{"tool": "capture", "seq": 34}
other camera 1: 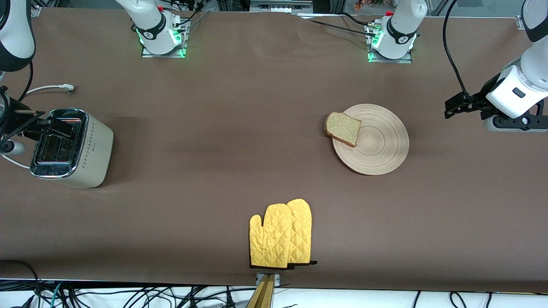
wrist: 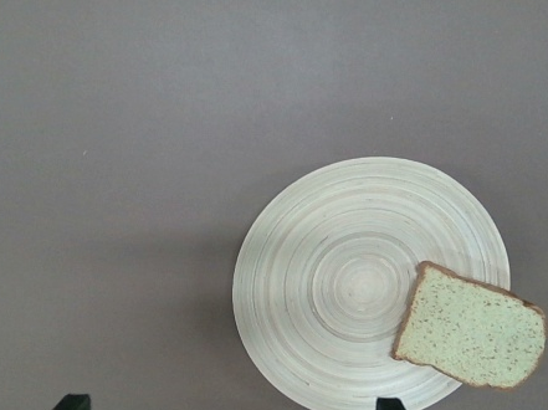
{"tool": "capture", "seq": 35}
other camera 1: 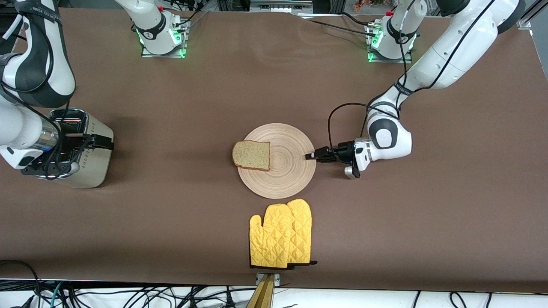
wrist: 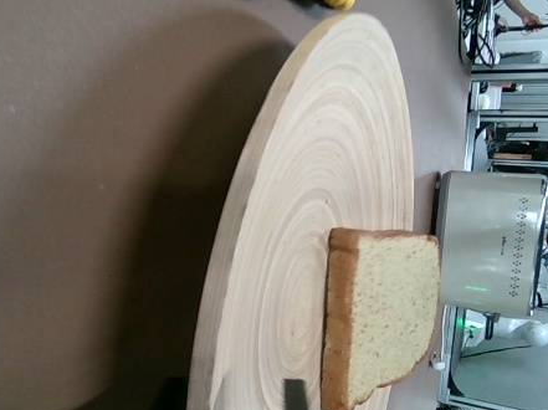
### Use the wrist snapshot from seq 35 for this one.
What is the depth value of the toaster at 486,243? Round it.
82 cm

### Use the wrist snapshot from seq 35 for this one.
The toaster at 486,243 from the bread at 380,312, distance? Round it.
58 cm

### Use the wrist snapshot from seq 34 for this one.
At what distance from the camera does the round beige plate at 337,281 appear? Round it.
54 cm

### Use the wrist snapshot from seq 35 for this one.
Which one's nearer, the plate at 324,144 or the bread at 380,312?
the plate

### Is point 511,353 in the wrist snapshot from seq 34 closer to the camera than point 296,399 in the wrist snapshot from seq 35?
no

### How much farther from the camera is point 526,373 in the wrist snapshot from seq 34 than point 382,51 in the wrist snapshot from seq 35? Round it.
22 cm

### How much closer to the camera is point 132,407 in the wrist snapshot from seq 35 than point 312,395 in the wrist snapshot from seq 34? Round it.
38 cm

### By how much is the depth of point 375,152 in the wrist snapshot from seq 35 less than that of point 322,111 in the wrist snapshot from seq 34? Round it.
21 cm

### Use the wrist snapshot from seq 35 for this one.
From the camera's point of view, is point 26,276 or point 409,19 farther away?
point 409,19

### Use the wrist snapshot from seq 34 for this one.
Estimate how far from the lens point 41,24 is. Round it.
51 cm

